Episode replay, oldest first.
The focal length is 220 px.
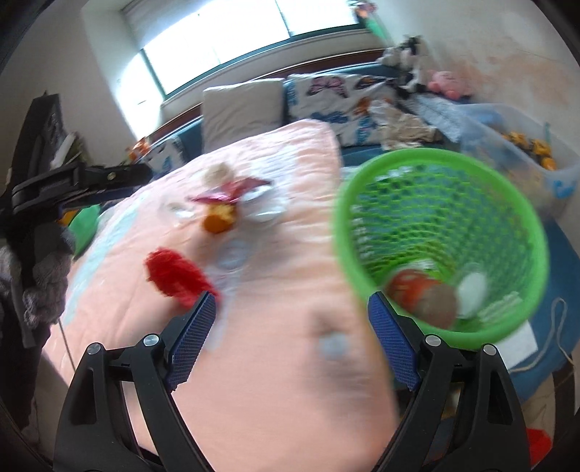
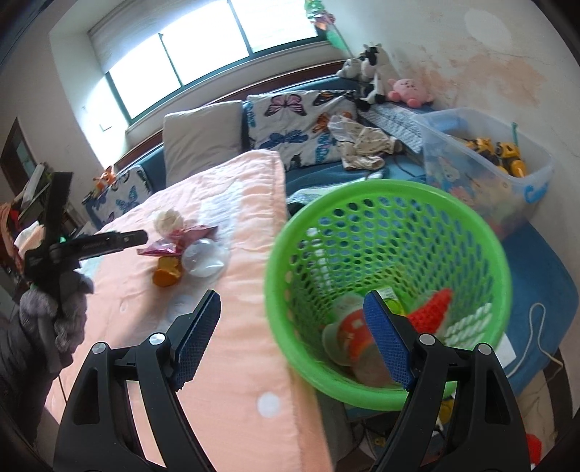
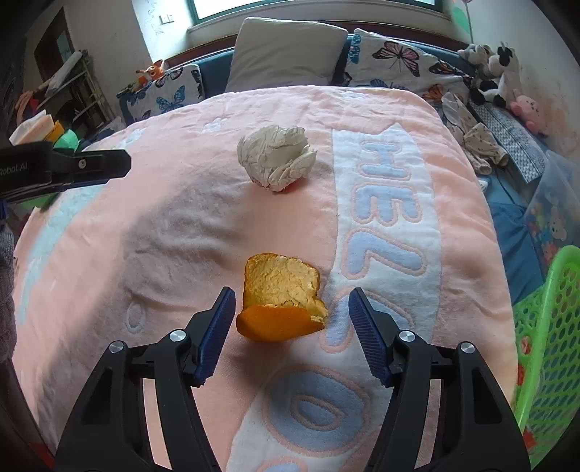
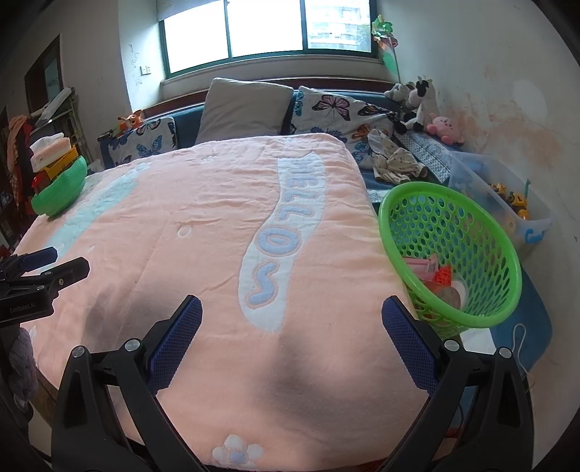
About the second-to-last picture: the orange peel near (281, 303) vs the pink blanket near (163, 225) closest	the orange peel
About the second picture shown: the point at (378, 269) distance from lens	15in
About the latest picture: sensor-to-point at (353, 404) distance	5in
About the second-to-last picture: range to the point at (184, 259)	6in
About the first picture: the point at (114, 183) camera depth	5in
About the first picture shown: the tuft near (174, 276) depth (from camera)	9in
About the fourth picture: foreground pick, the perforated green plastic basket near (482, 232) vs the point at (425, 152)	the perforated green plastic basket near (482, 232)
